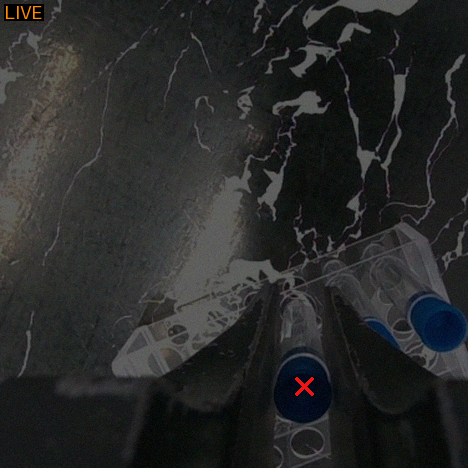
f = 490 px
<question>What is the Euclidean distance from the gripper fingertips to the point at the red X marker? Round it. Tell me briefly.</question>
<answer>5 centimetres from the fingertips.</answer>
